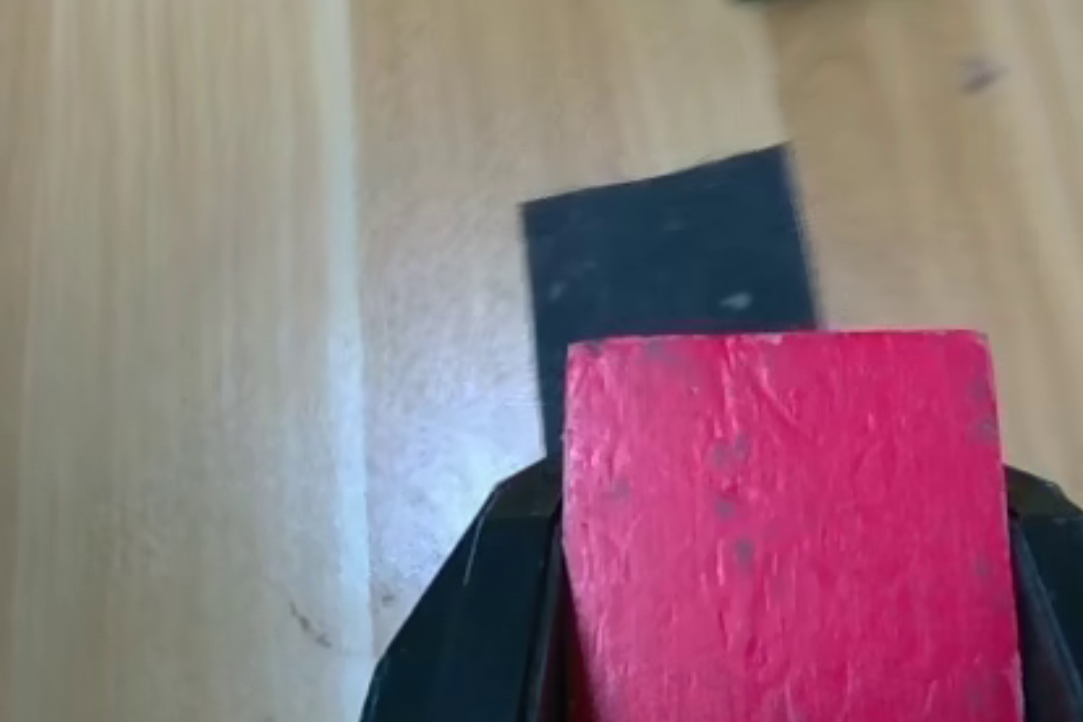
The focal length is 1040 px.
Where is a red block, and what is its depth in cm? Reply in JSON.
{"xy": [783, 553], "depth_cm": 10.0}
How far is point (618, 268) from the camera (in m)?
0.18
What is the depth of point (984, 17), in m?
0.18
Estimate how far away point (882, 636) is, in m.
0.10
